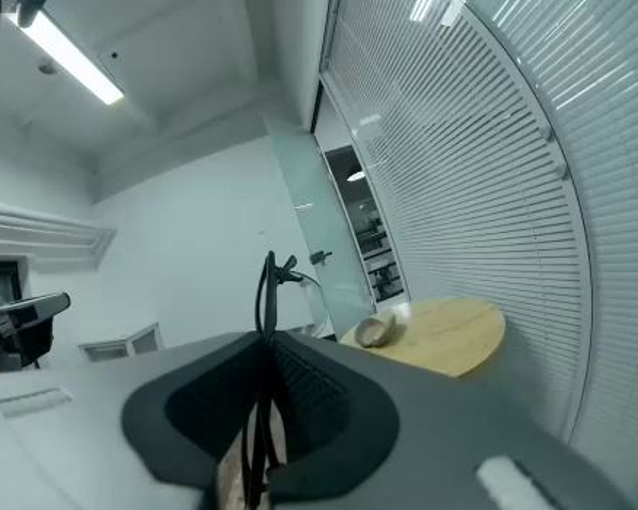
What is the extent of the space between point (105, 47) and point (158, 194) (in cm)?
179.3

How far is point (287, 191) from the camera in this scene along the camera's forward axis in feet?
7.96

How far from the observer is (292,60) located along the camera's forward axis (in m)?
1.66

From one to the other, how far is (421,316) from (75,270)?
3.62 metres

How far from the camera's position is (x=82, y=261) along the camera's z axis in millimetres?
1894

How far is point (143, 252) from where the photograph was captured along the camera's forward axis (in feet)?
7.26

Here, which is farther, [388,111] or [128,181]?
[128,181]

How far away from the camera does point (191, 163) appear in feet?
7.37

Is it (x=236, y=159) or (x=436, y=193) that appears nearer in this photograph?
(x=436, y=193)

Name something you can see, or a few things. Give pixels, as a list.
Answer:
- glasses [267,292]

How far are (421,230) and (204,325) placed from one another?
2426 millimetres

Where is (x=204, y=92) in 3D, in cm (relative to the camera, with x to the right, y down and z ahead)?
(-140.5, -211.0, 211.8)

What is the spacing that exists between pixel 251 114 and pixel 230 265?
6.289 feet

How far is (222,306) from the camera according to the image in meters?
2.38

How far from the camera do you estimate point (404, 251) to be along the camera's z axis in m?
1.47

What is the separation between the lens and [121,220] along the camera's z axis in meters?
2.15

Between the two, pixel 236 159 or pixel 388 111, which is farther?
pixel 236 159

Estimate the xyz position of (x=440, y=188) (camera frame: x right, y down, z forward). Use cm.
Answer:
(57.1, -28.6, 96.5)
